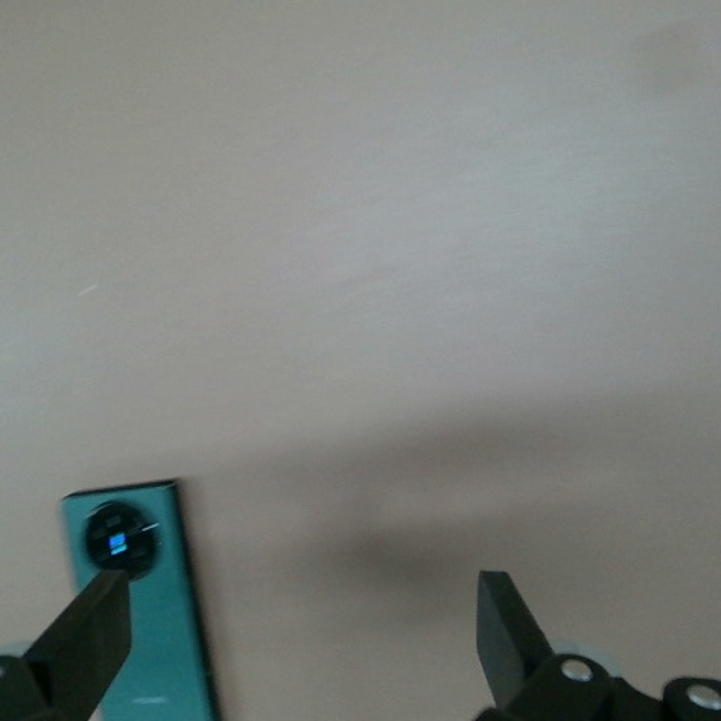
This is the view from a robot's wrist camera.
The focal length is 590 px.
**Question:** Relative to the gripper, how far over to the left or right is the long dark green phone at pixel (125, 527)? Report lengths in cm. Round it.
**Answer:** 11 cm to the left.

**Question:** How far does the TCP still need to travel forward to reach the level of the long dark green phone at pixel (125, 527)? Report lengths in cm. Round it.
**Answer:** 16 cm.

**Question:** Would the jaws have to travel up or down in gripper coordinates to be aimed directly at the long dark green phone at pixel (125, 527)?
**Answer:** Down.

